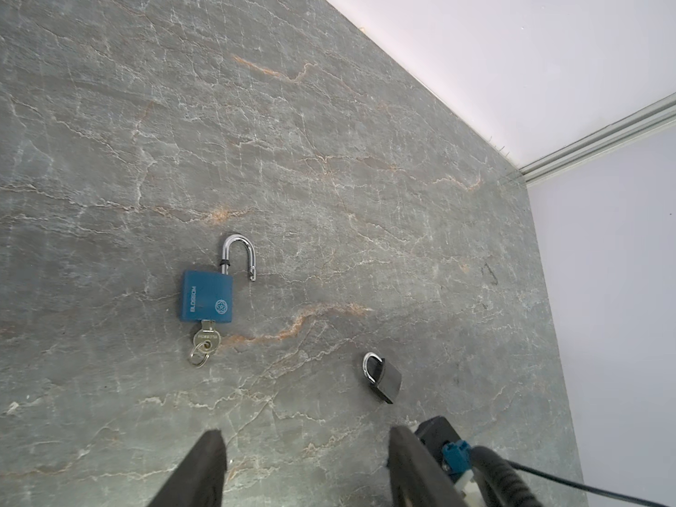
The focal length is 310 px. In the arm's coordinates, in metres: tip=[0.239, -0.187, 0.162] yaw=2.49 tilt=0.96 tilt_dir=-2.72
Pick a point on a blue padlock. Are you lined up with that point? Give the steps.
Blue padlock: pixel (207, 301)
Going straight down, the gripper lands at: (171, 417)
Error right in the picture ≈ 0.011 m
Error up in the picture ≈ 0.074 m
Picture right, in the arm's axes = (cos(yaw), sin(yaw)) = (cos(2.49), sin(2.49)) = (-0.795, 0.606)
Picture up, in the arm's axes = (-sin(yaw), cos(yaw)) = (-0.606, -0.795)
Move = error right * picture right + error up * picture up = 0.011 * (-0.795, 0.606) + 0.074 * (-0.606, -0.795) = (-0.054, -0.052) m
Target = tip + move = (0.239, -0.187) + (-0.054, -0.052) = (0.185, -0.239) m
Distance to move = sqrt((-0.054)^2 + (-0.052)^2) = 0.075 m
Lined up (within 0.02 m)? 0.075 >= 0.02, so no
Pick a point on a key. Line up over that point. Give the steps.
Key: pixel (204, 338)
Going straight down, the gripper lands at: (171, 417)
Error right in the picture ≈ 0.015 m
Error up in the picture ≈ 0.051 m
Picture right, in the arm's axes = (cos(yaw), sin(yaw)) = (cos(2.49), sin(2.49)) = (-0.795, 0.606)
Picture up, in the arm's axes = (-sin(yaw), cos(yaw)) = (-0.606, -0.795)
Move = error right * picture right + error up * picture up = 0.015 * (-0.795, 0.606) + 0.051 * (-0.606, -0.795) = (-0.043, -0.031) m
Target = tip + move = (0.239, -0.187) + (-0.043, -0.031) = (0.196, -0.218) m
Distance to move = sqrt((-0.043)^2 + (-0.031)^2) = 0.053 m
Lined up already (within 0.02 m)? 0.053 >= 0.02, so no
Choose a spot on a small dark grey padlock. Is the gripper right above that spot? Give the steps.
Small dark grey padlock: pixel (383, 378)
Going straight down, the gripper lands at: (171, 417)
Error right in the picture ≈ 0.196 m
Error up in the picture ≈ 0.026 m
Picture right, in the arm's axes = (cos(yaw), sin(yaw)) = (cos(2.49), sin(2.49)) = (-0.795, 0.606)
Picture up, in the arm's axes = (-sin(yaw), cos(yaw)) = (-0.606, -0.795)
Move = error right * picture right + error up * picture up = 0.196 * (-0.795, 0.606) + 0.026 * (-0.606, -0.795) = (-0.172, 0.098) m
Target = tip + move = (0.239, -0.187) + (-0.172, 0.098) = (0.067, -0.089) m
Distance to move = sqrt((-0.172)^2 + 0.098^2) = 0.198 m
Lined up (within 0.02 m)? 0.198 >= 0.02, so no
